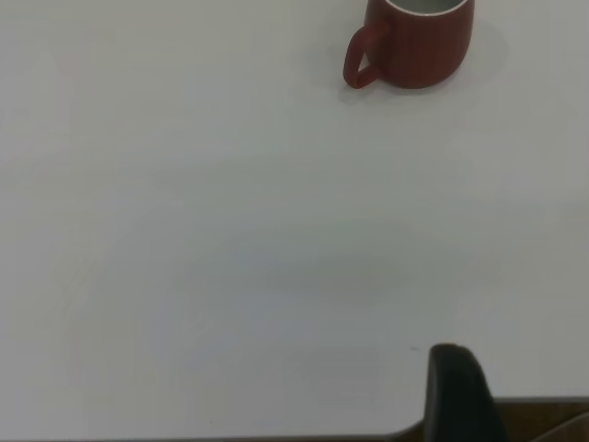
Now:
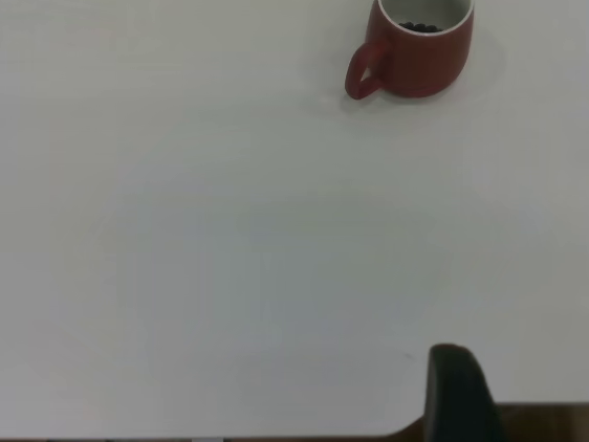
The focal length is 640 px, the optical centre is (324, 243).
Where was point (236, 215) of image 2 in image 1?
[228, 207]
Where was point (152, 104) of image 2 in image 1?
[142, 97]
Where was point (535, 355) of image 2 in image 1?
[550, 350]
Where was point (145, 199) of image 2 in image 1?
[132, 192]
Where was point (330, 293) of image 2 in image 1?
[328, 287]
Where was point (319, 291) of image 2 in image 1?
[315, 284]
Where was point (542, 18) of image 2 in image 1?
[544, 11]
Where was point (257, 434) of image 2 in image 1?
[247, 437]
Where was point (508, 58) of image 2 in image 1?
[511, 49]
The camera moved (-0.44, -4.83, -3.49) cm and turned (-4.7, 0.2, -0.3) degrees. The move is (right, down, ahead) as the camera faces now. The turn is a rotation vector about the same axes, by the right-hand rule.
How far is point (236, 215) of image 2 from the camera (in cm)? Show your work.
In image 1: (228, 207)
Lens distortion: small
Without the rotation = (228, 207) rotated by (4.7, -0.2, 0.3) degrees = (225, 153)
Parallax in y = 153 - 215 = -62 px
Pixels from centre = 153 - 243 = -90 px
Depth = (focal length * move down - pixels from centre * move ahead) / parallax = (640 * (-4.83) - (-90) * (-3.49)) / (-62) = (-3091.2 - 314.1) / (-62) = -3405.3 / (-62) = 54.9 cm
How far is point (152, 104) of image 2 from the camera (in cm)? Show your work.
In image 1: (142, 97)
Lens distortion: small
Without the rotation = (142, 97) rotated by (4.7, -0.2, 0.3) degrees = (136, 39)
Parallax in y = 39 - 104 = -65 px
Pixels from centre = 39 - 243 = -204 px
Depth = (focal length * move down - pixels from centre * move ahead) / parallax = (640 * (-4.83) - (-204) * (-3.49)) / (-65) = (-3091.2 - 711.96) / (-65) = -3803.16 / (-65) = 58.5 cm
